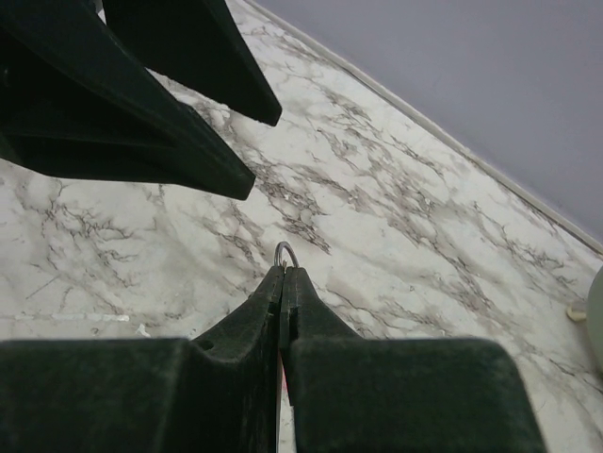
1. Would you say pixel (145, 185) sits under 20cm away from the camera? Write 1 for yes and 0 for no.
0
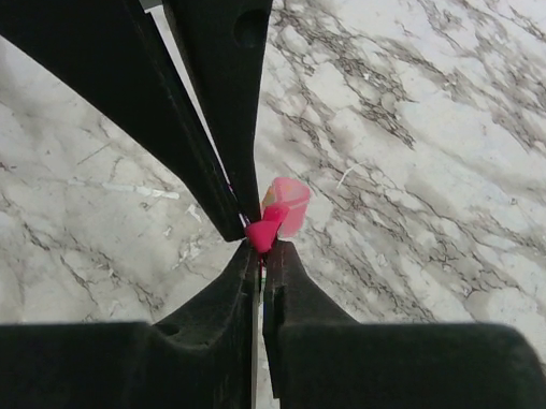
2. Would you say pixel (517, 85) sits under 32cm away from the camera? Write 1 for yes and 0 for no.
0
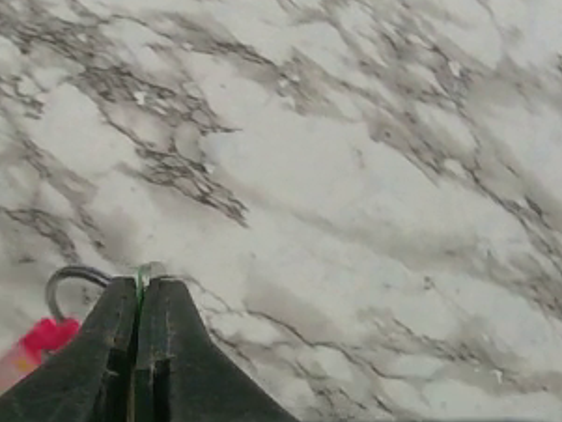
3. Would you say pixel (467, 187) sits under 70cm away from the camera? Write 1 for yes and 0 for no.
1
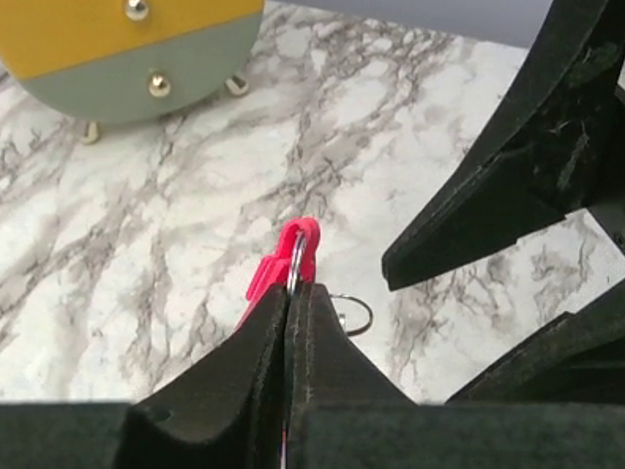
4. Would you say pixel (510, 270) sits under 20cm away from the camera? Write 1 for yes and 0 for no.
0
